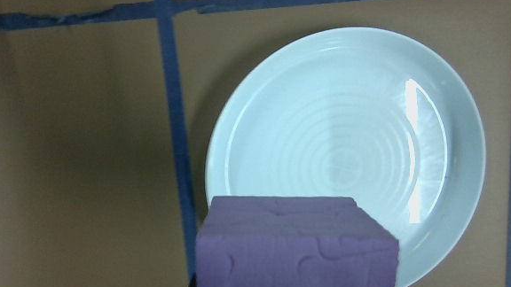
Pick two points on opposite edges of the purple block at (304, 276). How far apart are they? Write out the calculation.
Actual size ~ 5.9 cm
Edges: (197, 276), (395, 276)
Apparent size = 395 - 197 = 198 px
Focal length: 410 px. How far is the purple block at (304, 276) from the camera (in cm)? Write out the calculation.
Distance = focal length * actual size / apparent size = 410 * 5.9 / 198 = 12.2 cm
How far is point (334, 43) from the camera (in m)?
0.264
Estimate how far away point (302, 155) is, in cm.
27.9
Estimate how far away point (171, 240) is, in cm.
28.5
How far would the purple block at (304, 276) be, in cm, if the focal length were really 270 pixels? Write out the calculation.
Distance = focal length * actual size / apparent size = 270 * 5.9 / 198 = 8.0 cm
